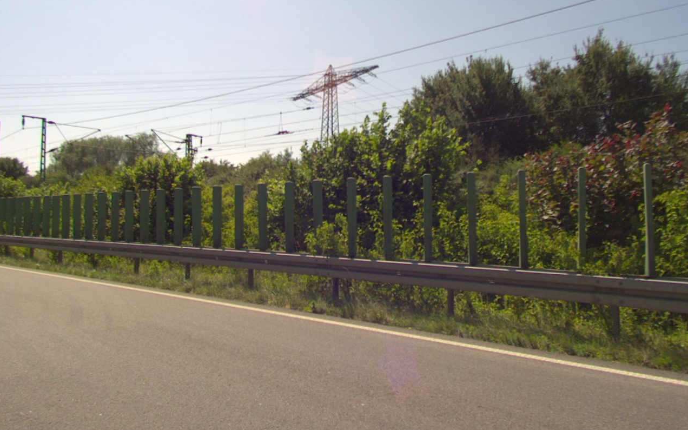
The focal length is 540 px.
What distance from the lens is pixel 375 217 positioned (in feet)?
39.0

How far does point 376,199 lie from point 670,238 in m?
5.50

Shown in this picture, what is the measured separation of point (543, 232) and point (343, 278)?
3.59 meters

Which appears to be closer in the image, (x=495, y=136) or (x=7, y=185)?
(x=7, y=185)

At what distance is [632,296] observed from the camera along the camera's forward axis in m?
5.90

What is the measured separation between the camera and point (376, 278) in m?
7.81

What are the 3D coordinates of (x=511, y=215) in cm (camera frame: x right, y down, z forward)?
(319, -1, 1064)

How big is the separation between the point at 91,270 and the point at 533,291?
1034 cm

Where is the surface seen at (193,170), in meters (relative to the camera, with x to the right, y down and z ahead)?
(-5.25, -1.51, 18.42)

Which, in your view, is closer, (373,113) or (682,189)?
(682,189)

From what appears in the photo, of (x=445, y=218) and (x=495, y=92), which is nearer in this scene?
(x=445, y=218)

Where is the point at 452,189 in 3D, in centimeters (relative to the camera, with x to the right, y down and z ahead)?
(247, -58, 1252)

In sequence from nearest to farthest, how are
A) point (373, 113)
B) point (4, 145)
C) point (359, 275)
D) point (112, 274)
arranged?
point (359, 275) < point (112, 274) < point (373, 113) < point (4, 145)

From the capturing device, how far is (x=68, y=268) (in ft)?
42.1

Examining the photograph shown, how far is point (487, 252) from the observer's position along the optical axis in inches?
392

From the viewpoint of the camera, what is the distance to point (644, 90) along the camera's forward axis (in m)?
35.9

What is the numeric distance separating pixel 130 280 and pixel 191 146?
3777 cm

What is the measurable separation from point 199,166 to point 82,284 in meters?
8.30

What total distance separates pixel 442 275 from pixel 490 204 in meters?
4.09

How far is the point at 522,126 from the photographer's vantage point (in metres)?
40.5

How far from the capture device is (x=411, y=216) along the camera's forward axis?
11.8 m

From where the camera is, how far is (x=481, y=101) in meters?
40.6

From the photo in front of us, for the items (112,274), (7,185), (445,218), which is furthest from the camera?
(7,185)
